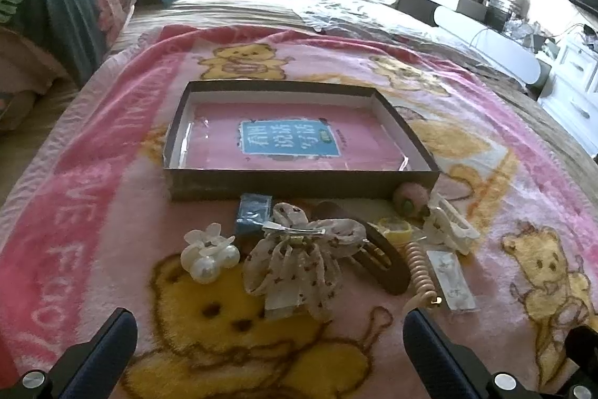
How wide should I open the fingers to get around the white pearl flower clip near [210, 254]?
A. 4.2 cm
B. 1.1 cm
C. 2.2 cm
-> A
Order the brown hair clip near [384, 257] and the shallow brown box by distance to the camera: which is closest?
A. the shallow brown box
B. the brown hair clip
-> B
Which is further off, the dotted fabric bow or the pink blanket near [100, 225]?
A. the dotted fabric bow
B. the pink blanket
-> B
